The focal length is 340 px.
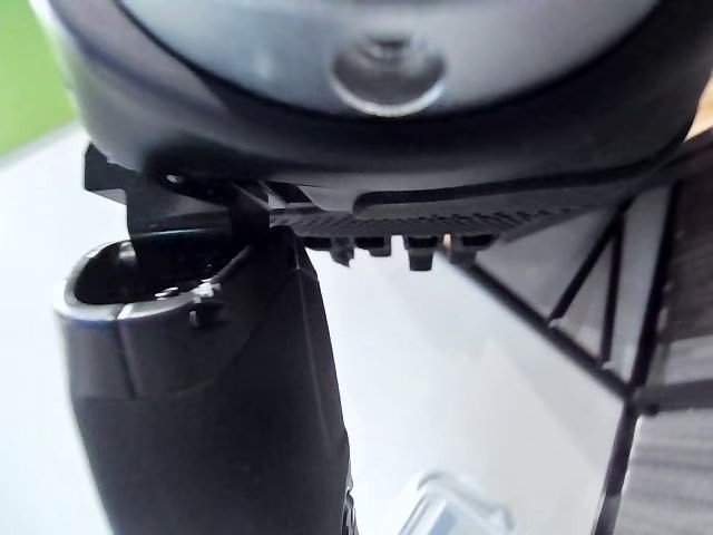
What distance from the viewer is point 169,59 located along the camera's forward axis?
4.3 cm

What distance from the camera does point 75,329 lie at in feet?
0.16

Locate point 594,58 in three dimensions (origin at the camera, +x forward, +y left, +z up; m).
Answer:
(0.046, -0.032, 0.029)

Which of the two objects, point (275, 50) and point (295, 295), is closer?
point (275, 50)

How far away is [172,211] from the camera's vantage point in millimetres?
59

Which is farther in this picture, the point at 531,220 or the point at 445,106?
the point at 531,220

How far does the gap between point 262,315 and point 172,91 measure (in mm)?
35

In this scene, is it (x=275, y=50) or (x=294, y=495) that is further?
(x=294, y=495)

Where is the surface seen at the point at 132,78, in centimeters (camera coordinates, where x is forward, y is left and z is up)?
(4.3, 3.0, 2.5)

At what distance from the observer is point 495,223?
0.275ft

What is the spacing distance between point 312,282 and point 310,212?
16mm

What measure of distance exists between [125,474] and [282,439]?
0.081 ft

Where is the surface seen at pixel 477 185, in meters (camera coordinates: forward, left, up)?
(0.064, -0.022, 0.017)

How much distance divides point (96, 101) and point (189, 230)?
0.072 ft

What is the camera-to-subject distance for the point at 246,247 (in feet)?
0.20

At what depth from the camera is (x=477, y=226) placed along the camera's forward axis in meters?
0.09

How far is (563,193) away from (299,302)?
5.6 centimetres

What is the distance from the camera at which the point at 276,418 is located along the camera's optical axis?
6.1 cm

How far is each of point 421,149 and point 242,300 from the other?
0.123 ft

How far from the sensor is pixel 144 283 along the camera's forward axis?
6.3 centimetres

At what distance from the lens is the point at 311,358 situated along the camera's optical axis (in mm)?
70
